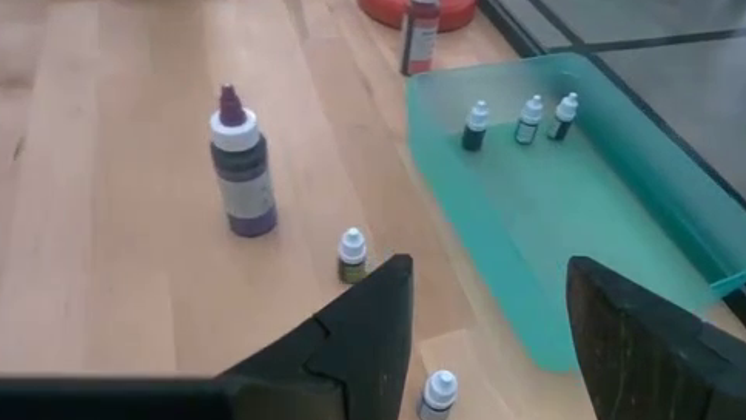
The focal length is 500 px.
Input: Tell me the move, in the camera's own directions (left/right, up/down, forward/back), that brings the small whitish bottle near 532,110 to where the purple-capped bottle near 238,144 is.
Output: left 0.205 m, down 0.047 m, back 0.146 m
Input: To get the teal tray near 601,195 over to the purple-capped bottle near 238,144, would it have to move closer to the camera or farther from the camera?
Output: closer
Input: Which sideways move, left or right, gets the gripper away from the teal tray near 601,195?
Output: left
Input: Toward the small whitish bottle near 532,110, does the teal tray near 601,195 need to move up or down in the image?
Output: up
